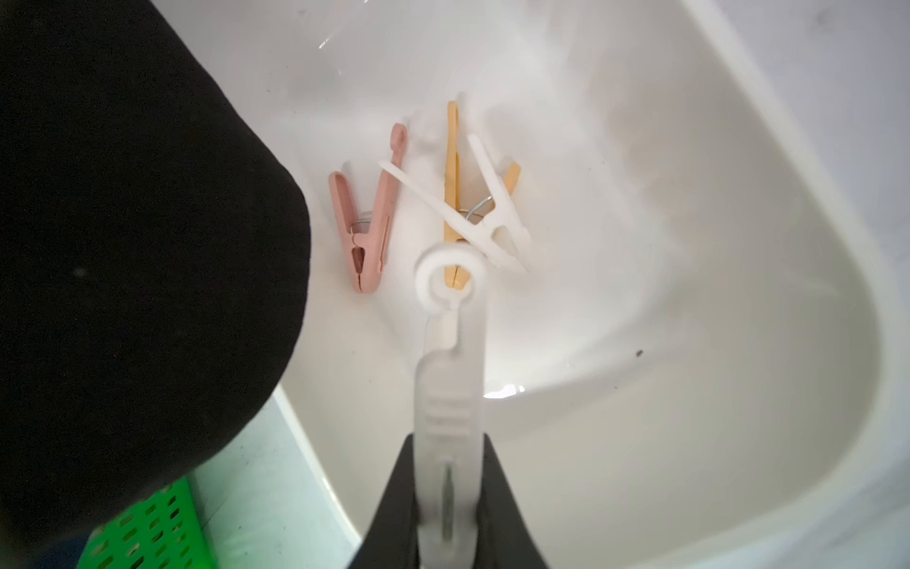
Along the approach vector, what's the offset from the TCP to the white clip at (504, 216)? Roughly 7.9 cm
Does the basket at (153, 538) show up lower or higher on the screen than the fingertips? Lower
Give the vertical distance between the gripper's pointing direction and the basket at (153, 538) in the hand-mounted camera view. 11.7 cm down
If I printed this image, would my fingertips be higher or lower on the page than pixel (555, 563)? Higher
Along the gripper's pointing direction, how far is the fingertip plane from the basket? Roughly 3.4 cm
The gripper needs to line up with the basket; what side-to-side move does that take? 16.5 cm to the left
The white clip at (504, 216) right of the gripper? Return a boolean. True
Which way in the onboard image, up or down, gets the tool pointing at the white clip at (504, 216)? Up
